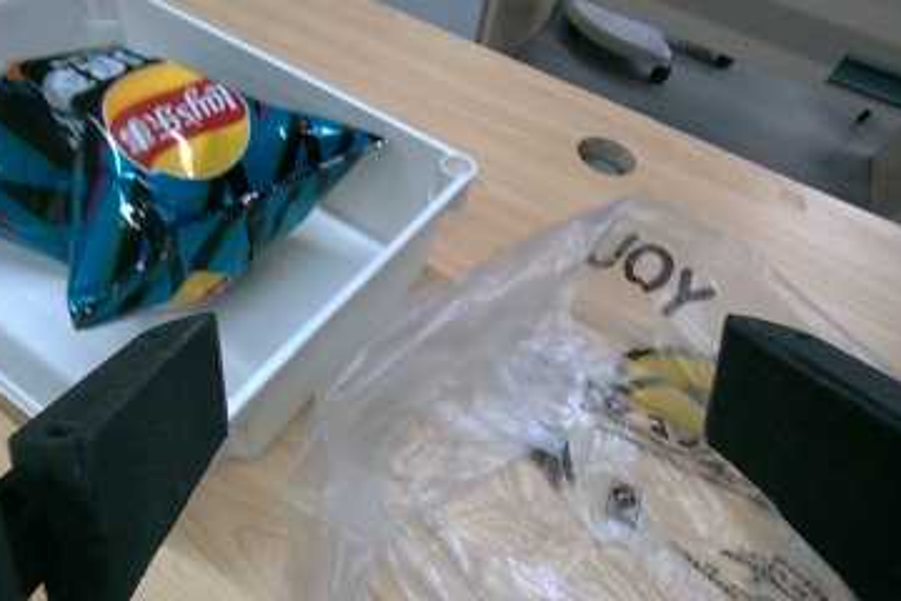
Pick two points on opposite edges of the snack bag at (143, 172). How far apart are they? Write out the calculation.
Actual size ≈ 12.8 cm
Edge pixels: (31, 60), (243, 272)
Apparent size = √((243 − 31)² + (272 − 60)²) = 300 px
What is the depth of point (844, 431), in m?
0.068
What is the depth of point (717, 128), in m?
1.635
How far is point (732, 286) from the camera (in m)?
0.279
